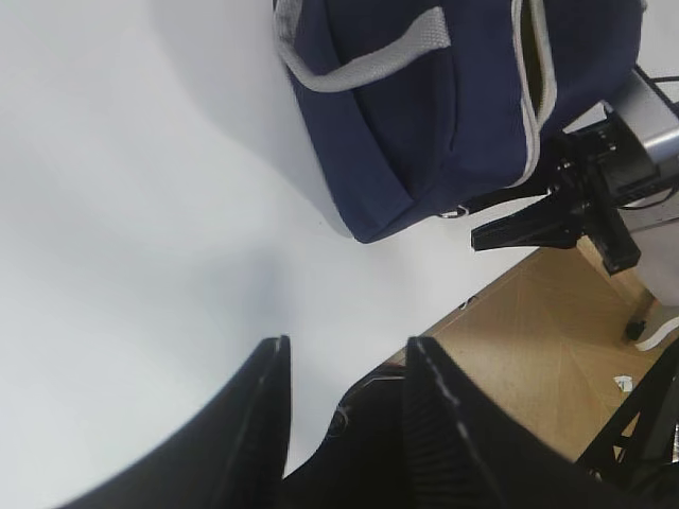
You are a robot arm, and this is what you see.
> I'd like the distance from the camera to the lunch bag near 424,127. [millimetres]
299 mm.
> Give me the difference in range between point 139,117 and point 412,422, the first being farther. [millimetres]
311 mm.
> Identify whichever of point 446,159 and point 249,73 lies farther from the camera.
Point 249,73.
